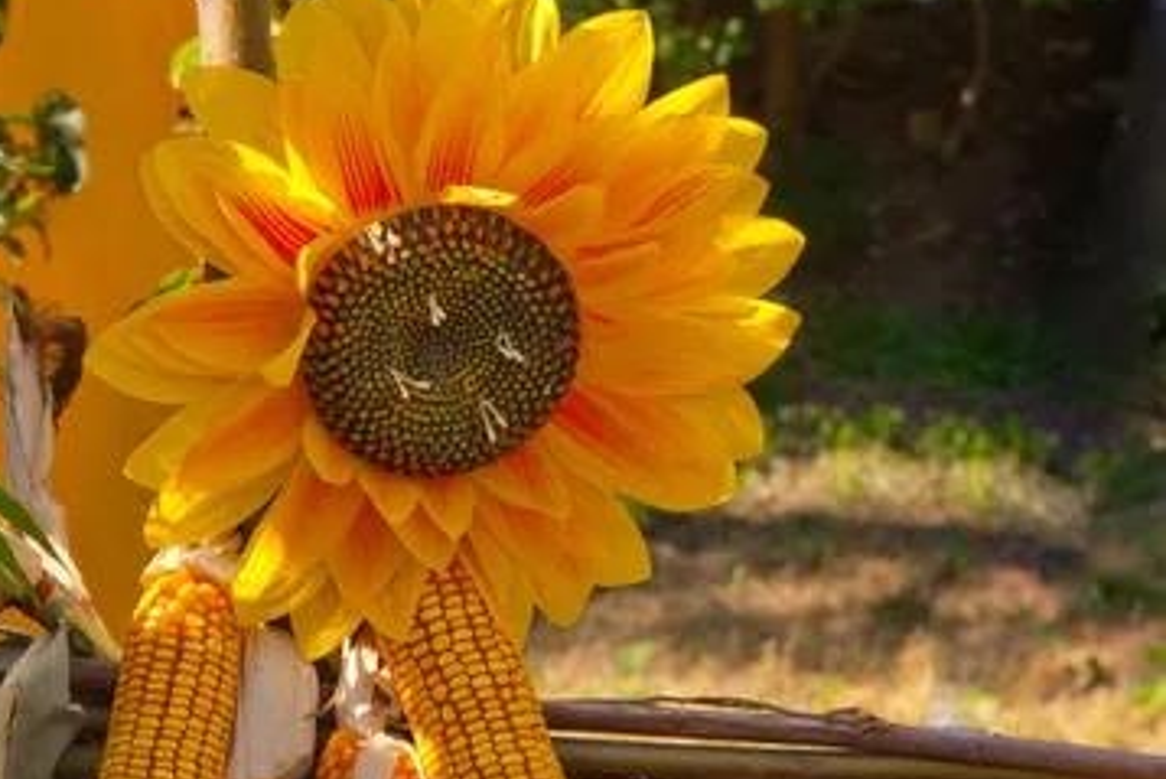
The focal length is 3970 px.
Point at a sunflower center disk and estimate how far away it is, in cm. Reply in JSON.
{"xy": [441, 340], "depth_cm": 128.6}
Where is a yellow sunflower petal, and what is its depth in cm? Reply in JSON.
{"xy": [460, 89], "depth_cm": 128.0}
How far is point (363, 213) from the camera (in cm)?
129.0
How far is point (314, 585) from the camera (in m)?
1.303
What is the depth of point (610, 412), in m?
1.331
